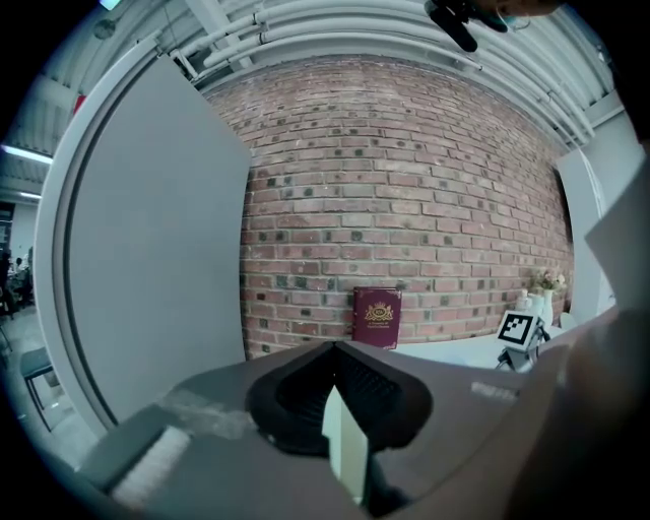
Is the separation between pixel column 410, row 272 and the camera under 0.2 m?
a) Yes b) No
b) No
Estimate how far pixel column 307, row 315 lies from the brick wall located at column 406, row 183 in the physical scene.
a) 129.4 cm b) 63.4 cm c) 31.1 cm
b) 63.4 cm
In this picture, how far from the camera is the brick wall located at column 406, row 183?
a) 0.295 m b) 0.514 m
b) 0.514 m
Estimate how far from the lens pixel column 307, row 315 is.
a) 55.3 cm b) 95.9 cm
a) 55.3 cm
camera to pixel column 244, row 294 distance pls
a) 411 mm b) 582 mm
b) 582 mm
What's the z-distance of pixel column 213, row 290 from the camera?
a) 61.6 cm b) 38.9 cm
b) 38.9 cm
